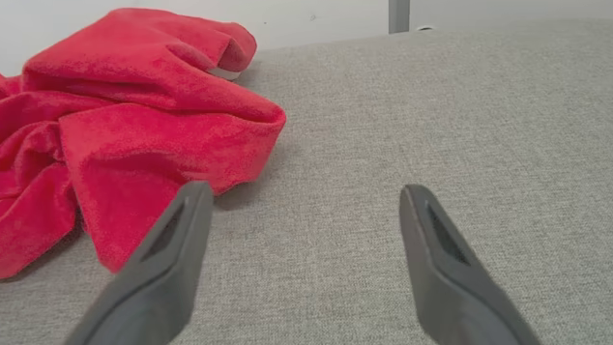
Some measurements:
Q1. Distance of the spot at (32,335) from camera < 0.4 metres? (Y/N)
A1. Y

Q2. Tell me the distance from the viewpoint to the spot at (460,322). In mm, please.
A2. 81 millimetres.

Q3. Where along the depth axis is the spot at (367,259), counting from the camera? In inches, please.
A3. The spot at (367,259) sits about 8.6 inches away.

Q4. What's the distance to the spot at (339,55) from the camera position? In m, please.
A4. Roughly 0.388 metres.

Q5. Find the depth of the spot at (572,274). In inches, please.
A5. It's roughly 8.1 inches from the lens.

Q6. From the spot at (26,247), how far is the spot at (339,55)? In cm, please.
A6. Somewhere around 26.4 centimetres.

